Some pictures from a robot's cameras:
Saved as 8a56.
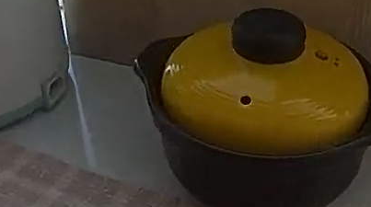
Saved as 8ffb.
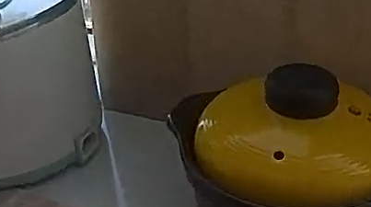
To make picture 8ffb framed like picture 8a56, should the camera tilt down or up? down
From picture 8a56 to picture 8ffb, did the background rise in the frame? no
